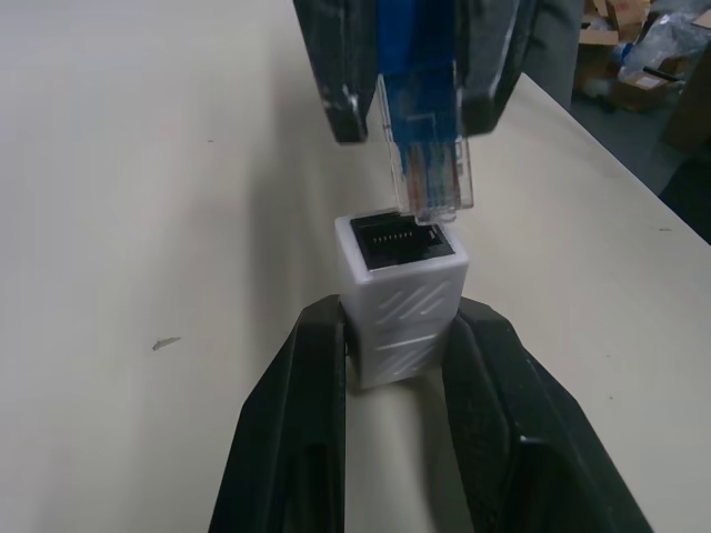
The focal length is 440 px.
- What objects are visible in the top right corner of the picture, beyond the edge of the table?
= Cardboard boxes and clear plastic
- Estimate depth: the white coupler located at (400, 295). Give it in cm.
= 7.8
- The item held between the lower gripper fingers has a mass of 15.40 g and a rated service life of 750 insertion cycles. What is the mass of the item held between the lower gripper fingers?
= 15.40 g
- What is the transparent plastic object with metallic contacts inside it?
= A network cable plug
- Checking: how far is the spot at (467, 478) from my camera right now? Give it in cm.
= 7.3
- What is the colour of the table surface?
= The table surface is off-white.
